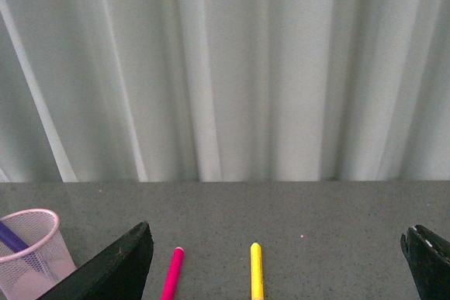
vertical error from the gripper's centerline to the pink pen, wrist view: Down by 27.1 centimeters.
